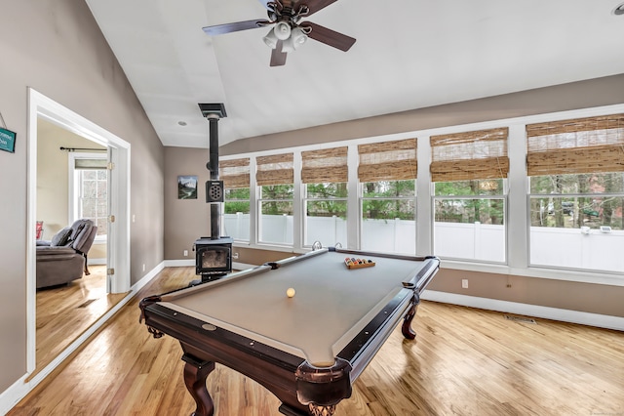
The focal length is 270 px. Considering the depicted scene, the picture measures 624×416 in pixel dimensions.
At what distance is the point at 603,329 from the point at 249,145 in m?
5.62

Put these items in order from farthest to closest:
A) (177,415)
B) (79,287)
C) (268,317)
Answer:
(79,287)
(177,415)
(268,317)

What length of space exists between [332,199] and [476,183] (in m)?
2.09

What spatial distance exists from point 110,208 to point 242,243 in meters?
2.31

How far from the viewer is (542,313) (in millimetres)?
3127

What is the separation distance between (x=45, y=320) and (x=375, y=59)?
4.61 m

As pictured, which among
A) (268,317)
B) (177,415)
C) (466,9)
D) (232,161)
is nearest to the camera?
(268,317)

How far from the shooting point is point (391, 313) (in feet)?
4.48

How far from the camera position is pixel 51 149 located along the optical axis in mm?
5504

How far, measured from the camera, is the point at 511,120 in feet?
10.7

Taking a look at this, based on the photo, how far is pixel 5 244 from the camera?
179cm

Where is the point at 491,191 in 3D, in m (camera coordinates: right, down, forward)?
(2.32, -0.21, 3.44)

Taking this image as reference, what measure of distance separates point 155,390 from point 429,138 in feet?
13.2

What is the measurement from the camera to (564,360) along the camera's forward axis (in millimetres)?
2271

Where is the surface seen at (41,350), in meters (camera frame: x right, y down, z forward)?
(-2.27, 1.19, 2.24)

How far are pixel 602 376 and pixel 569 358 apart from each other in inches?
9.1

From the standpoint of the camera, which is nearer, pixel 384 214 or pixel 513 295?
pixel 513 295

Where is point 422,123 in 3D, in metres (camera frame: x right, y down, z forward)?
(1.56, -1.19, 3.75)

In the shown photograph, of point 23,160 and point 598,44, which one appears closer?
point 23,160

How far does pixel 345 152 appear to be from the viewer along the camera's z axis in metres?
4.34

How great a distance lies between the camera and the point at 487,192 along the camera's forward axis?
3.46 m

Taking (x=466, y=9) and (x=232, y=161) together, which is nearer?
(x=466, y=9)

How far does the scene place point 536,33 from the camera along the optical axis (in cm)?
250
